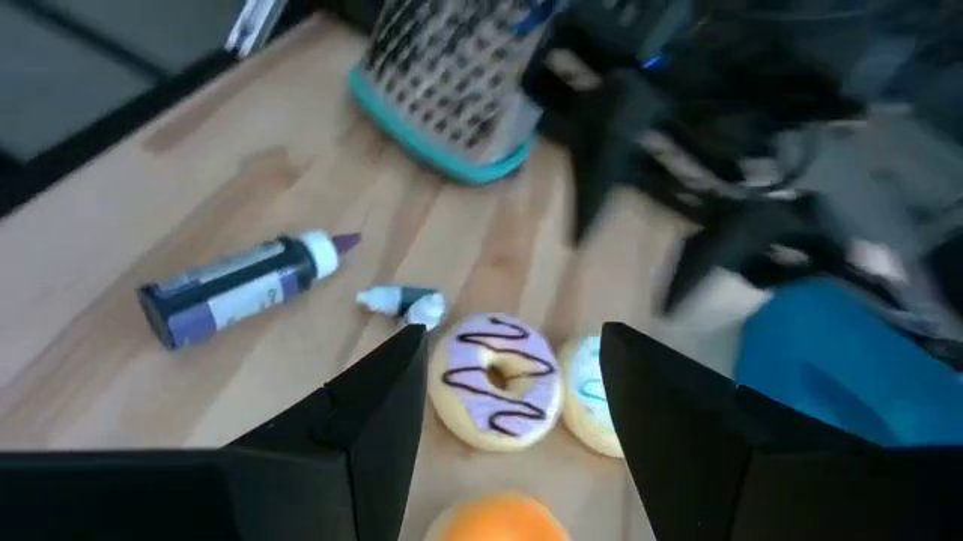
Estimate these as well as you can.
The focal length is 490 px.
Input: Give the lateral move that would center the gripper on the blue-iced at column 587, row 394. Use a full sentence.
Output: The lateral move that lines the hand up with the blue-iced at column 587, row 394 is 5.4 centimetres right.
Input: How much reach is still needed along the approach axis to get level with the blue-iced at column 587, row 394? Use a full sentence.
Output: The axial distance from the jaws to the blue-iced at column 587, row 394 is 15.2 centimetres.
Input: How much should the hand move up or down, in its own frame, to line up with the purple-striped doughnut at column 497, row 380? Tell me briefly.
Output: It's 10.8 centimetres down in the gripper's frame.
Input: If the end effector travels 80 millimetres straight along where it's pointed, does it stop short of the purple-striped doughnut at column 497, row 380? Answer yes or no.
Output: yes
